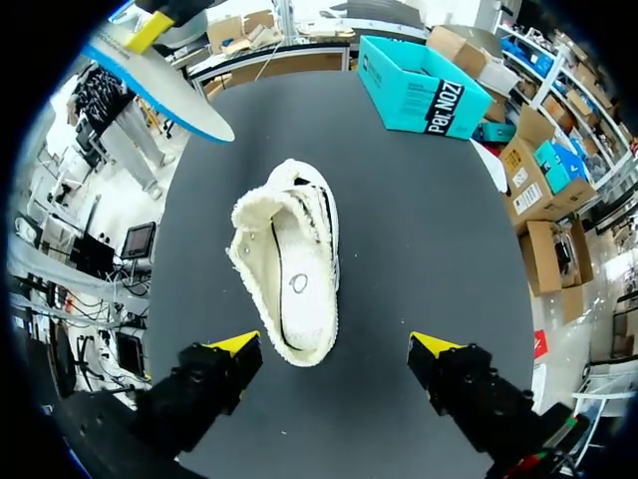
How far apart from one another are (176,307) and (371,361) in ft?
0.969

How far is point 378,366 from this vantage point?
23.3cm

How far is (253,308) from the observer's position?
0.840 feet

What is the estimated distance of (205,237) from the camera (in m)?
0.290

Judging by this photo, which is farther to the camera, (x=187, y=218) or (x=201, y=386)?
(x=187, y=218)

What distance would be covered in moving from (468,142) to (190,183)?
0.626 meters

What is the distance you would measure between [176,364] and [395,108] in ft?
1.905

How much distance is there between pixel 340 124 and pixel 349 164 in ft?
0.401

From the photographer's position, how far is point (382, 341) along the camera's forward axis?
0.799ft

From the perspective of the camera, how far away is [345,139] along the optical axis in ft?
1.167

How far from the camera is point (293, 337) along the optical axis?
0.227m

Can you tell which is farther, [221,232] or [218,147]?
[218,147]

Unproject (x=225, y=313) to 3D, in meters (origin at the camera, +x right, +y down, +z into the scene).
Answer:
(-0.146, 0.081, 0.253)

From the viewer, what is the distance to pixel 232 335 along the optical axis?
243 mm

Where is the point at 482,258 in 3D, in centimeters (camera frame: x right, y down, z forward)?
(24.7, 0.7, 28.0)

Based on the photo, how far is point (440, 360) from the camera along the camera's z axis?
0.067 m

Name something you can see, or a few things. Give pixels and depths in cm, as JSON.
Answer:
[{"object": "teal cardboard shoebox", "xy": [419, 95], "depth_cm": 27.5}]

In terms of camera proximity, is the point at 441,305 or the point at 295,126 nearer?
the point at 441,305
